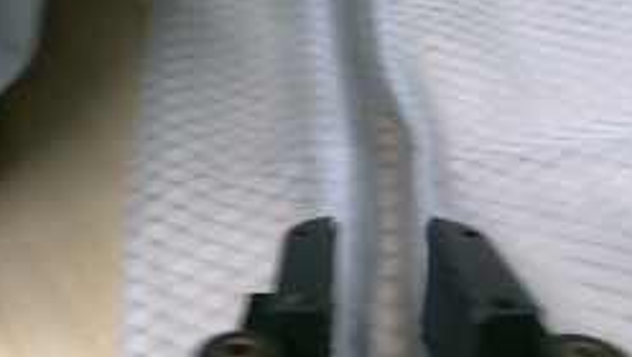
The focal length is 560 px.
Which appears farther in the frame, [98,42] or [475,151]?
[98,42]

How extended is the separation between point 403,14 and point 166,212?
0.103 metres

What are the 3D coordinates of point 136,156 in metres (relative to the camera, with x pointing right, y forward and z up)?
(-0.054, 0.167, 0.006)

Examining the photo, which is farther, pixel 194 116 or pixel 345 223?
pixel 194 116

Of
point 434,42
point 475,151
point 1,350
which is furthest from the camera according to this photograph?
point 434,42

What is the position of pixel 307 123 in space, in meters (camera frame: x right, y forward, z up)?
(-0.003, 0.170, 0.016)

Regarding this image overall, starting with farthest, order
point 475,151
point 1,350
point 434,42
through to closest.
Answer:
point 434,42 > point 475,151 > point 1,350

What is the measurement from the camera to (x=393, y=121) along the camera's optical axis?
0.543 feet

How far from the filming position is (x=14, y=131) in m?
0.174

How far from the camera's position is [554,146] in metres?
0.161

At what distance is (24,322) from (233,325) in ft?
0.197

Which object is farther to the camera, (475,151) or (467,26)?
(467,26)

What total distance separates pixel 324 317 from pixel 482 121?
112 mm

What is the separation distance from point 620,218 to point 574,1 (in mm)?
85

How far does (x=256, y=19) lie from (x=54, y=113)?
73mm

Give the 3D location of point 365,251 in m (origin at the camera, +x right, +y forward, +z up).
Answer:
(0.012, 0.133, -0.018)

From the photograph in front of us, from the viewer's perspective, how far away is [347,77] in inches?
6.93

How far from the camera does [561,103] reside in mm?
170

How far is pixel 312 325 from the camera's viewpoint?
0.239ft

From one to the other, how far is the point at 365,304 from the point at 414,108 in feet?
0.228

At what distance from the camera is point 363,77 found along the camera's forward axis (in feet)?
0.575

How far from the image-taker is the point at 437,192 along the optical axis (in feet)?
0.482

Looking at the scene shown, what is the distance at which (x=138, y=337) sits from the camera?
13.7cm
